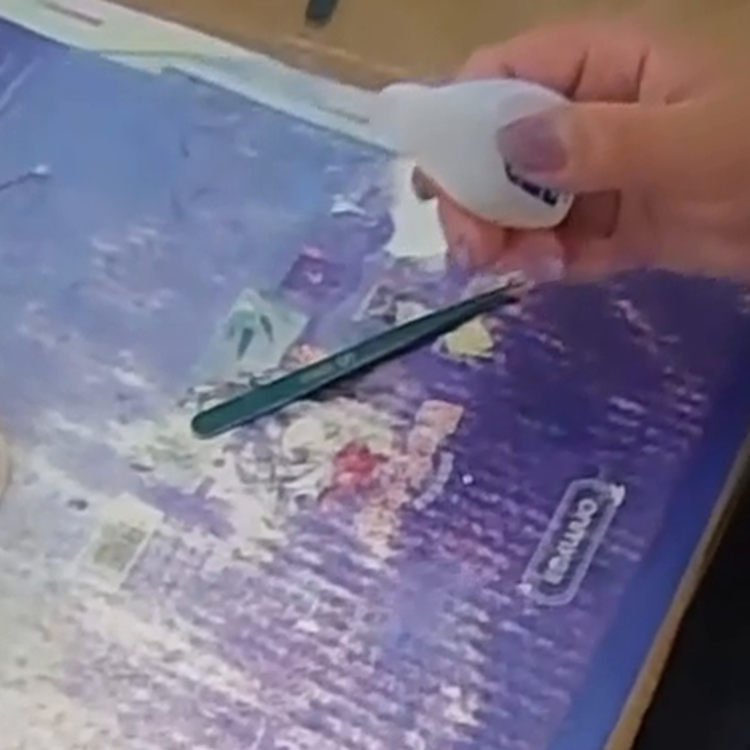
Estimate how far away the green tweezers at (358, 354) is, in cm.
41.5
